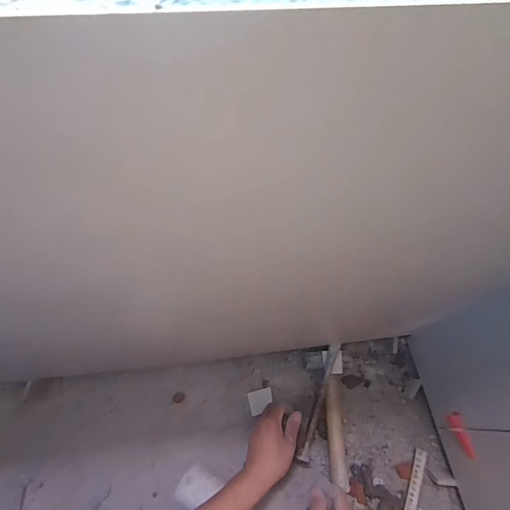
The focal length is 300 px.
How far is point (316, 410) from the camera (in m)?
0.59
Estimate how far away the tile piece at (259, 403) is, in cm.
63.4
